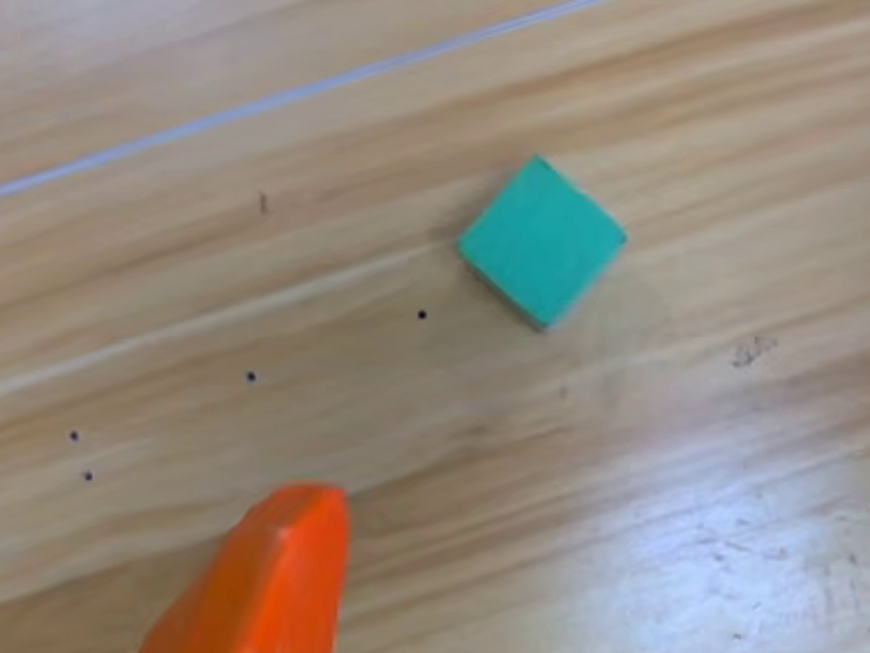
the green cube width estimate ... 0.04 metres.
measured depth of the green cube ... 0.29 metres.
